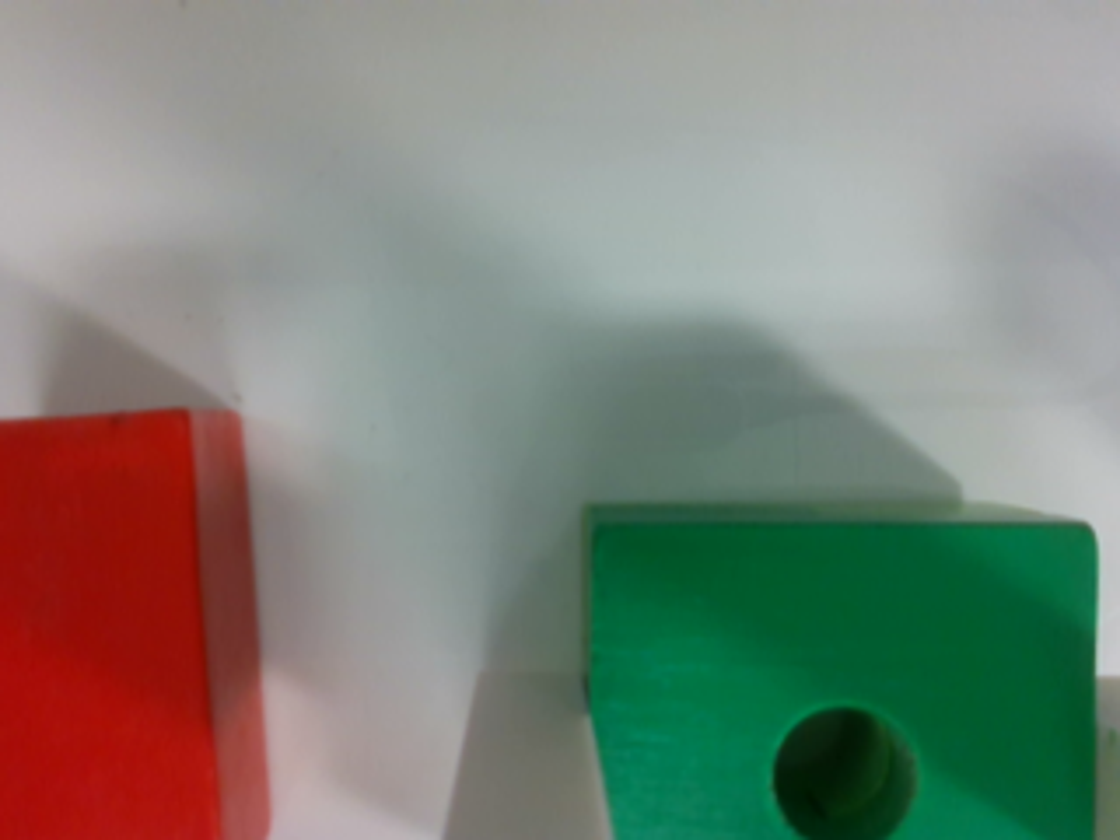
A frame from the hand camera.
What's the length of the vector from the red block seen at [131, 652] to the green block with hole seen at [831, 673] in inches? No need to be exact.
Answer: 3 inches
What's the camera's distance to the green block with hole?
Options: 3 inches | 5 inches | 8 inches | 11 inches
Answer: 5 inches
